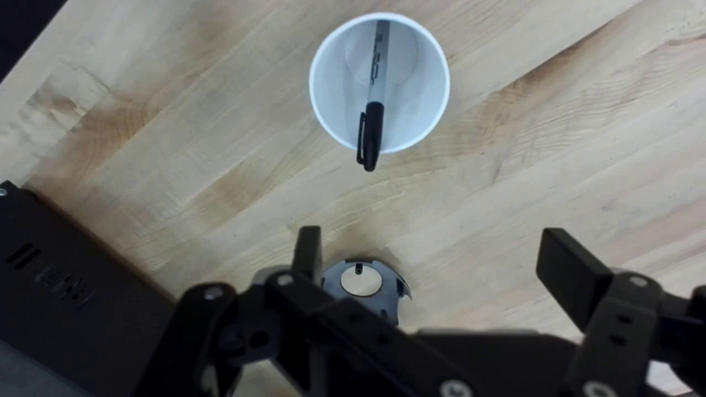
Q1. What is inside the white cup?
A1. A marker with a black cap is in the white cup.

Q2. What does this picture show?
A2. It shows a robot gripper's view of a wooden surface with a marker resting in a white cup.

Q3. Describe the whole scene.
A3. A camera looks down on a light wooden surface where a white cup holds a marker with a black cap. Black gripper fingers reach in from the bottom of the view, near a grey part with a round, pale center. A black box-like object sits at the left edge.

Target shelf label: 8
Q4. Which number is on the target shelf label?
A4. The target shelf label is 8.

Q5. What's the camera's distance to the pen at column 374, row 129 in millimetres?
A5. roughly 266 mm

